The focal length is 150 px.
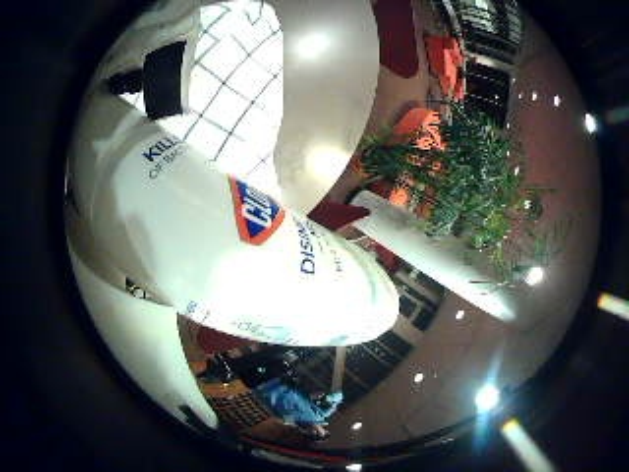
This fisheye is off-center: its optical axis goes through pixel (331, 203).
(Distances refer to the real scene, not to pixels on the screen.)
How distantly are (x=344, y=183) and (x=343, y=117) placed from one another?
4.709 ft

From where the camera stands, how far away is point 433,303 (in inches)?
133.18

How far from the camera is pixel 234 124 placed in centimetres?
18.3

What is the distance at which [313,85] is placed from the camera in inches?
10.71

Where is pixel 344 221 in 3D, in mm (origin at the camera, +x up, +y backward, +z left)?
(-105, -609, -41)

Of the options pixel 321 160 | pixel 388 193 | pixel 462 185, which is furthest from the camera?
pixel 388 193

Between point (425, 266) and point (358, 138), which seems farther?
point (425, 266)

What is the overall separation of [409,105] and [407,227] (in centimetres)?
214.3

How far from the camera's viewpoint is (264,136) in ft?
0.764

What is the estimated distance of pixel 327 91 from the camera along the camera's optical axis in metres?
0.302

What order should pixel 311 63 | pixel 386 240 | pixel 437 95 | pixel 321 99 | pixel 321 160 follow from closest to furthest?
pixel 311 63, pixel 321 99, pixel 321 160, pixel 386 240, pixel 437 95

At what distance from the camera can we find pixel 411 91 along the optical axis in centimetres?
207.7

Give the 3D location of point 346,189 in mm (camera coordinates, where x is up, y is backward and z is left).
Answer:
(78, -1878, -149)

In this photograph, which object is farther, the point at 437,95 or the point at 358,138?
the point at 437,95

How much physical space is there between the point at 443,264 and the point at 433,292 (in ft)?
13.292

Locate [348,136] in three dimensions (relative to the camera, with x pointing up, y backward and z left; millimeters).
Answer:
(171, -412, -40)

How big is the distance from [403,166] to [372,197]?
2.563 ft

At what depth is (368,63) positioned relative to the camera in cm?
34.7

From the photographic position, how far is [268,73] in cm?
17.7

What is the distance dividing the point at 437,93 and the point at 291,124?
15.841 feet

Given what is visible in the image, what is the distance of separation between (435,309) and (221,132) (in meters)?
5.788

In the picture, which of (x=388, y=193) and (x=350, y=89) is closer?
(x=350, y=89)

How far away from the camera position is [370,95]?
40.5 centimetres
